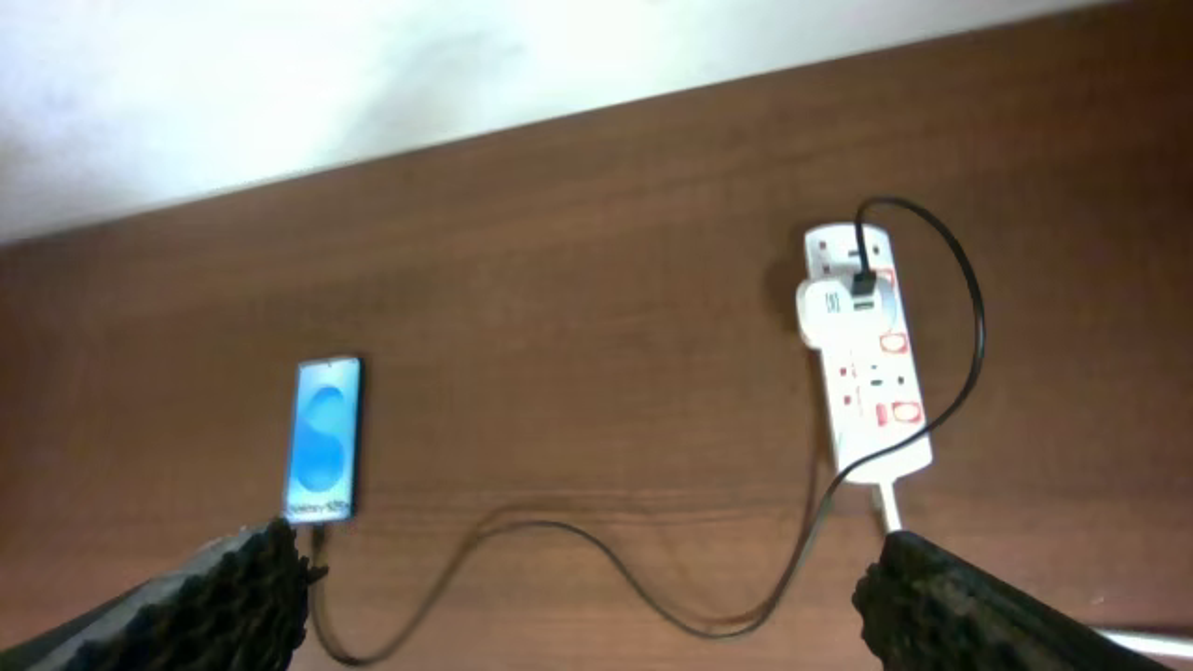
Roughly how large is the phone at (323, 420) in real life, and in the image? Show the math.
Real size ≈ 15.5 cm
Opposite edges: (317, 520), (327, 360)
Size in the image = √((327 − 317)² + (520 − 360)²) = 160 px
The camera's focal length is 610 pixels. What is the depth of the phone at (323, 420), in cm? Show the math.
Depth = focal length × real size ÷ size in the image = 610 × 15.5 ÷ 160 = 59.1 cm
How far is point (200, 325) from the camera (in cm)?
68.3
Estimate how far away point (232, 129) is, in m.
0.644
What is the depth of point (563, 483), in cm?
52.0
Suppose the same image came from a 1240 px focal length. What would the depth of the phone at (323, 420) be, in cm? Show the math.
Depth = focal length × real size ÷ size in the image = 1240 × 15.5 ÷ 160 = 120.1 cm
